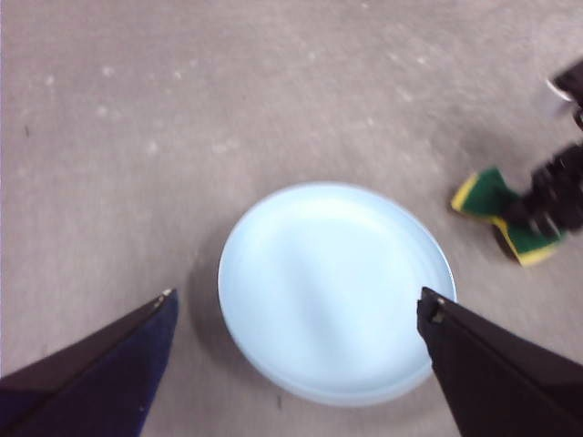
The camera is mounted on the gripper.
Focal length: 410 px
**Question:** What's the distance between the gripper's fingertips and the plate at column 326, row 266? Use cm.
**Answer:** The gap is 24.8 centimeters.

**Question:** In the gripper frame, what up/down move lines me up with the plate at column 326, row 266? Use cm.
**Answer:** The gripper's vertical error to the plate at column 326, row 266, expressed in its own frame, is 10.1 centimeters down.

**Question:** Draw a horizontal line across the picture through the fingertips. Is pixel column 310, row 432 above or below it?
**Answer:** In the picture, pixel column 310, row 432 is below the fingertips.

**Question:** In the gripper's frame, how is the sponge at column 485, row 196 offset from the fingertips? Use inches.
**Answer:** Shift 7.4 inches right, 2.1 inches down and 11.3 inches forward.

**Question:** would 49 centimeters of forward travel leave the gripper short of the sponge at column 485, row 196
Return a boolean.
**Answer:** false

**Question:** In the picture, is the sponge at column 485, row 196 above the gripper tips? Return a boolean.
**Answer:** True.

